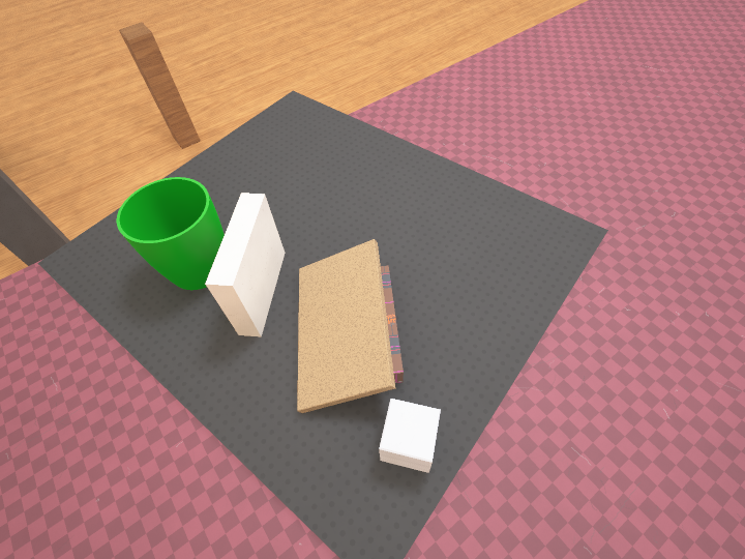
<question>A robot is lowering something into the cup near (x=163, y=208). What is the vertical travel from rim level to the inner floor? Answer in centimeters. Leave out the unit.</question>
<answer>7.7</answer>
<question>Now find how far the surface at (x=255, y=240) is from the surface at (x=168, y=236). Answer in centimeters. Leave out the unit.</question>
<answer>12.0</answer>
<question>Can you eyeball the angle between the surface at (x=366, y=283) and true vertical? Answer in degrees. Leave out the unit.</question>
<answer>66</answer>
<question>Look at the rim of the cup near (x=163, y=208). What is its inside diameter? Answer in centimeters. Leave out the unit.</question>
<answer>6.9</answer>
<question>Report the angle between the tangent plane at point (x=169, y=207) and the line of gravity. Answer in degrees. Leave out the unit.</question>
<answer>4</answer>
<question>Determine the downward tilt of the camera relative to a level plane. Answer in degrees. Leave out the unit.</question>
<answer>55</answer>
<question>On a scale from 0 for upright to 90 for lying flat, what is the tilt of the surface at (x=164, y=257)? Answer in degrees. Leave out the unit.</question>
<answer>3</answer>
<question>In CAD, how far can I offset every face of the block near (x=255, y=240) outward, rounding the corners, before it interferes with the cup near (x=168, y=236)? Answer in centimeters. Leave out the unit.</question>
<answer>2.2</answer>
